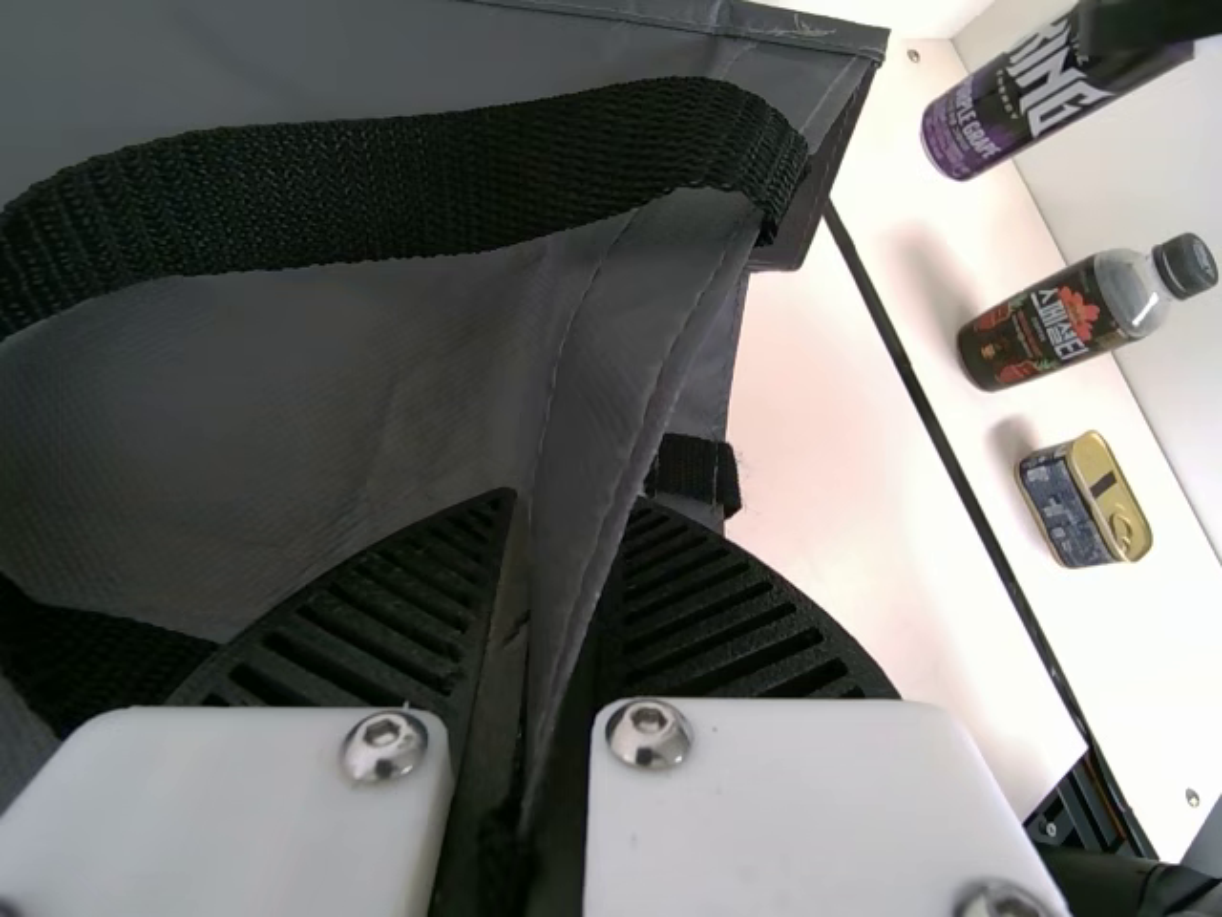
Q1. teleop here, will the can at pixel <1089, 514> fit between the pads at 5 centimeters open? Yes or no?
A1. no

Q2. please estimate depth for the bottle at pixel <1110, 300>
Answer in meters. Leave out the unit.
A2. 0.494

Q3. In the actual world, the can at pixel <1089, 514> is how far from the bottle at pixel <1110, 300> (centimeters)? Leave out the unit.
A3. 15.8

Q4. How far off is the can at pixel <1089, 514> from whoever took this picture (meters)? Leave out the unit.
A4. 0.546

